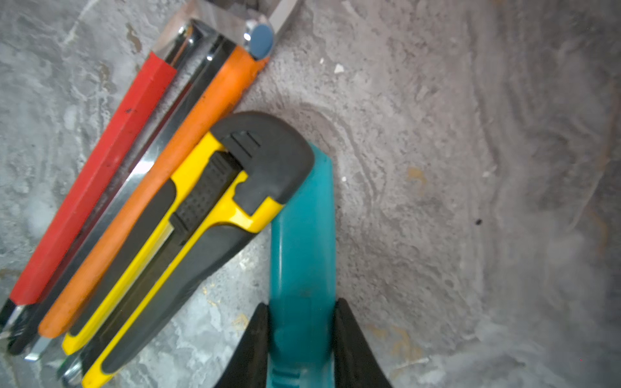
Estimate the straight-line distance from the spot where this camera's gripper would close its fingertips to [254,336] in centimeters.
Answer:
2.6

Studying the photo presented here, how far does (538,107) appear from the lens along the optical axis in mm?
84

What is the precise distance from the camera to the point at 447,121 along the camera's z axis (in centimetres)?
8.7

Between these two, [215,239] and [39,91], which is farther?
[39,91]

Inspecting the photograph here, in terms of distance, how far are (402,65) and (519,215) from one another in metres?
0.075

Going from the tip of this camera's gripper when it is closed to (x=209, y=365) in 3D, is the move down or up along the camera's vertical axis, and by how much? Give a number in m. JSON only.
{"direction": "down", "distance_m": 0.031}

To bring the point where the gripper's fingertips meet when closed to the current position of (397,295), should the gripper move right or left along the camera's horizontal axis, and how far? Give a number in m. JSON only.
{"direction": "right", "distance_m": 0.047}

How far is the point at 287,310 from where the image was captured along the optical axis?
84 mm

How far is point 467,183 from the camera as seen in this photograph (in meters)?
0.089

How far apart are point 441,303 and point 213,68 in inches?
5.30

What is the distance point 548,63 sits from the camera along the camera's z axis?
82mm

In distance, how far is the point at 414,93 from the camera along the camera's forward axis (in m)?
0.087

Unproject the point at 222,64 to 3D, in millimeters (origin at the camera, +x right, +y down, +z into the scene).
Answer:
(-29, -47, 86)

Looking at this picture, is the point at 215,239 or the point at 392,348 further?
the point at 392,348

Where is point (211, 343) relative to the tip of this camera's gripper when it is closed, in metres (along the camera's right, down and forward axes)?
(-0.040, 0.019, 0.011)

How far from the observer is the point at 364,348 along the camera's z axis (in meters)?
0.067

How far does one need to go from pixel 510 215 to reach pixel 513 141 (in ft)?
0.092

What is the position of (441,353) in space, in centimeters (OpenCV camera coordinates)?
(6.6, 6.9, 9.7)

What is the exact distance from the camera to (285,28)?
3.36 inches

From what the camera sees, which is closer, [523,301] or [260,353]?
[260,353]

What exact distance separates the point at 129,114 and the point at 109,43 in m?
0.036

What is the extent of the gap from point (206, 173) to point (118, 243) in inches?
2.16

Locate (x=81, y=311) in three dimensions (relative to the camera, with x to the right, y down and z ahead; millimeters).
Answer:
(-101, 54, 103)

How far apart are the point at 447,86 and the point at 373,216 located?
5.6 centimetres

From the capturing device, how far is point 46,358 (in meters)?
0.117
